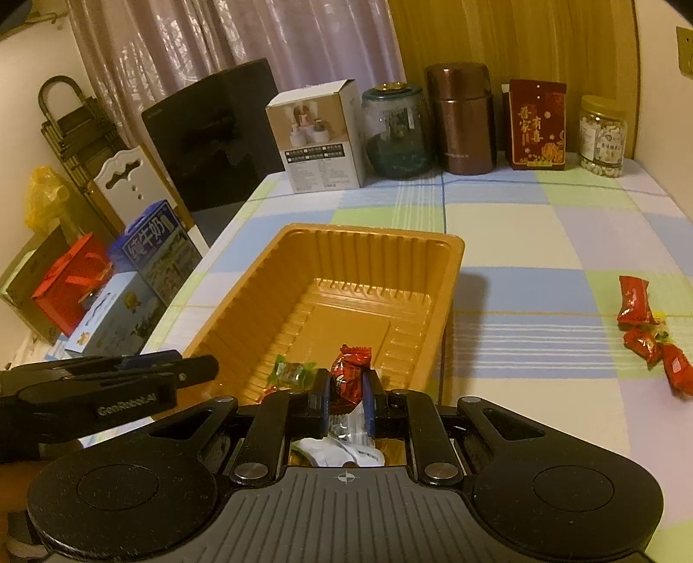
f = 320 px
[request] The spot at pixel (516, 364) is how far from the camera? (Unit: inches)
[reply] 10.1
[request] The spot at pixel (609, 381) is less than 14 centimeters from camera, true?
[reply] nope
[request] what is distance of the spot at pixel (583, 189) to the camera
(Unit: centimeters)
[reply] 40.5
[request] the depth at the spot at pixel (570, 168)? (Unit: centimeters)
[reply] 45.3
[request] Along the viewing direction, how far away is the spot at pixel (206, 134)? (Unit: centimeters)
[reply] 71.4
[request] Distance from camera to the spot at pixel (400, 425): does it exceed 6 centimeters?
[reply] yep
